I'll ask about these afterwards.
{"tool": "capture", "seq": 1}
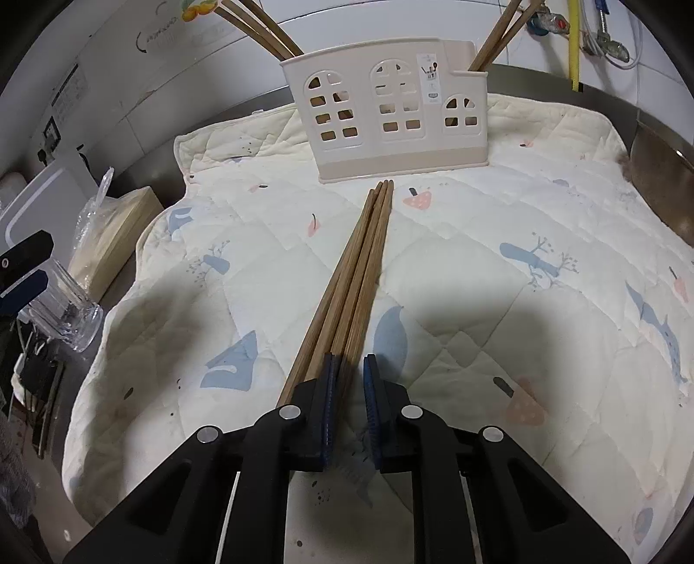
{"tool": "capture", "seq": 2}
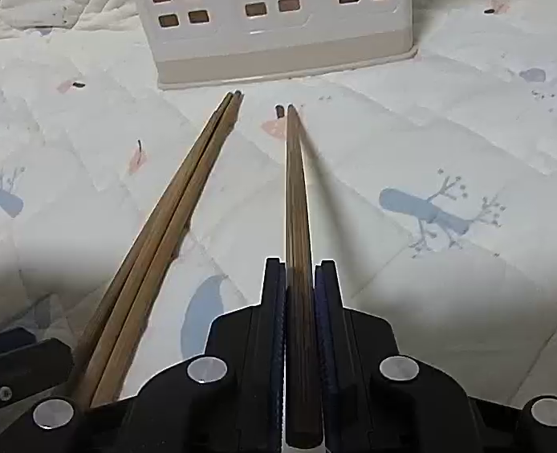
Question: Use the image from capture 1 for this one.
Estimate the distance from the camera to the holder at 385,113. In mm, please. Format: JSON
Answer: {"value_mm": 206}

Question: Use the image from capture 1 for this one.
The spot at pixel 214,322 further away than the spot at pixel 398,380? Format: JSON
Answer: {"value": true}

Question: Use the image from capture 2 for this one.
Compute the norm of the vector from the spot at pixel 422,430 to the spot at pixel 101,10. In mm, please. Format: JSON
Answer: {"value_mm": 448}

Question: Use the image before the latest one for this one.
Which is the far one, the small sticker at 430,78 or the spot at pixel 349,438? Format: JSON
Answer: {"value": "small sticker at 430,78"}

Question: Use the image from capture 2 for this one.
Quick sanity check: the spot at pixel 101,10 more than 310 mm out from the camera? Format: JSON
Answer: {"value": true}

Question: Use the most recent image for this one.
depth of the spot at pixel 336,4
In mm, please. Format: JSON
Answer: {"value_mm": 298}

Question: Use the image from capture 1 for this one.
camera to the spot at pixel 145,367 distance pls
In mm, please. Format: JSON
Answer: {"value_mm": 165}

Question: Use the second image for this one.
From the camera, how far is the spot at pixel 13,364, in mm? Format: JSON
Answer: {"value_mm": 151}

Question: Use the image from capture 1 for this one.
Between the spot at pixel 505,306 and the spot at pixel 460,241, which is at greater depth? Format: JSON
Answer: {"value": "spot at pixel 460,241"}

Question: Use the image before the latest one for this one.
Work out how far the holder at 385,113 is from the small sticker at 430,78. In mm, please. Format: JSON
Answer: {"value_mm": 57}

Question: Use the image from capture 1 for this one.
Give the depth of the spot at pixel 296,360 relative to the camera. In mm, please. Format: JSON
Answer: {"value_mm": 139}

